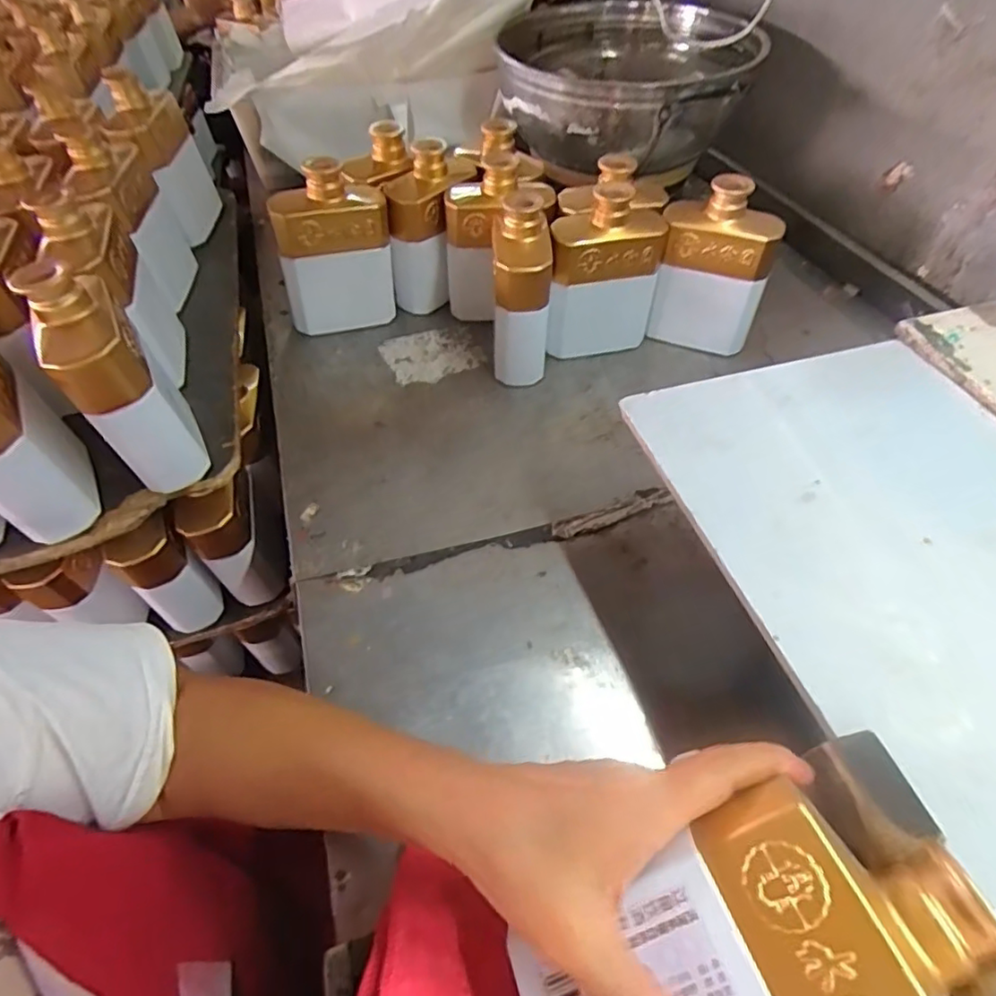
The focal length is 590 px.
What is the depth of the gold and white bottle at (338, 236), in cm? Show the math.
Opposite edges: (316, 157), (351, 330)
True span ≈ 19.2 cm
Apparent span = √((351 − 316)² + (330 − 157)²) = 177 px
Depth = focal length × true span / apparent span = 590 × 19.2 / 177 = 64.0 cm
